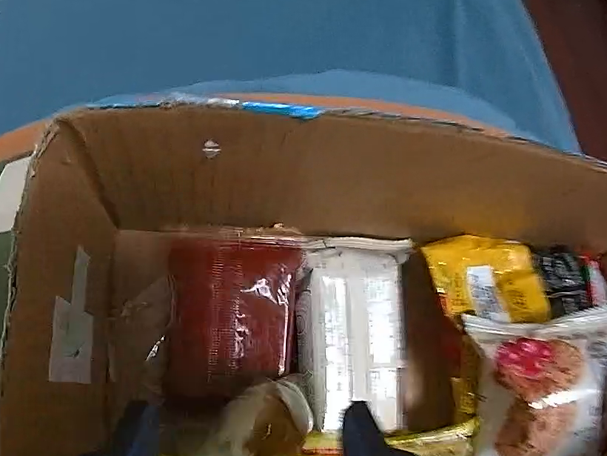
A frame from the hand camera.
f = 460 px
- Estimate the width of the red package seen at (235, 316): is it above 70 millimetres? Reply YES or NO.
- NO
- Compared with the red package seen at (235, 316), which side is the white cookie packet seen at (539, 397) on in the image, left or right?
- right
- Take the yellow bag seen at (487, 279) as the reference point: in the frame, is the white cookie packet seen at (539, 397) up or down from it?
- down
- With the bread packet seen at (265, 427) as the goal, is the required motion of the yellow bag seen at (487, 279) to the left or to the right in the image?
- left
- Compared to the white pack seen at (361, 323), is the yellow bag seen at (487, 279) more to the left or to the right in this photo?
- right
- Toward the open cardboard box seen at (206, 175), how far does the bread packet seen at (265, 427) need to go in each camera direction: left/right, up/down, forward/back? Roughly is fine.
- left 22 millimetres, then up 96 millimetres, then back 13 millimetres
- relative to the bread packet seen at (265, 427), is the white pack seen at (361, 323) down or up in the photo
- up
